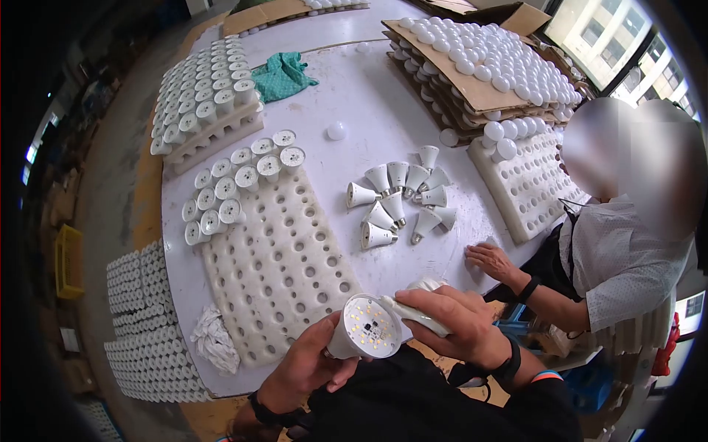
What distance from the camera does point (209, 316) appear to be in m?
0.440

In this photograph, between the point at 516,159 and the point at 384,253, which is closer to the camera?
the point at 384,253

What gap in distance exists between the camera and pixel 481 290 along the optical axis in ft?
1.854

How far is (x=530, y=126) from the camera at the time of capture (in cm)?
59.3

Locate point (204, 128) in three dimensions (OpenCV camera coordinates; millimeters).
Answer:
(-494, -282, 515)

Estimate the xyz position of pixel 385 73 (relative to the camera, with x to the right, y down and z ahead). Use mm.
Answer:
(78, -636, 825)

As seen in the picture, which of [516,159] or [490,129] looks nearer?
[490,129]

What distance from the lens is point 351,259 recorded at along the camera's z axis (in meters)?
0.576

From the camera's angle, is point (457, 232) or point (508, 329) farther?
point (508, 329)

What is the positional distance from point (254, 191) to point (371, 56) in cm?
80.3

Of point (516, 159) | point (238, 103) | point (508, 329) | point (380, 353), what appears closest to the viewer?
point (380, 353)

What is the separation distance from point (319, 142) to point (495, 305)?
145.6cm

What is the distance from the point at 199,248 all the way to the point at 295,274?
1.062 ft

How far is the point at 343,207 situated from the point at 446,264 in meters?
0.323

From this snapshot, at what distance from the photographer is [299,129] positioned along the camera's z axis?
0.692 m

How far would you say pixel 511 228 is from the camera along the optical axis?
61.7 centimetres

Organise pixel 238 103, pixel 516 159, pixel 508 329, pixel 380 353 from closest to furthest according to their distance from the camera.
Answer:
pixel 380 353
pixel 238 103
pixel 516 159
pixel 508 329

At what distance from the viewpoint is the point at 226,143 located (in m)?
0.652

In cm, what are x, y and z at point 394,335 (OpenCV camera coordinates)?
(2.7, 11.3, 20.4)

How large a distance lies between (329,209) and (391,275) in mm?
241

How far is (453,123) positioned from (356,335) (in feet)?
2.350

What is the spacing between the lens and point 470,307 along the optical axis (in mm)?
171

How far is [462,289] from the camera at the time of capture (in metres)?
0.576
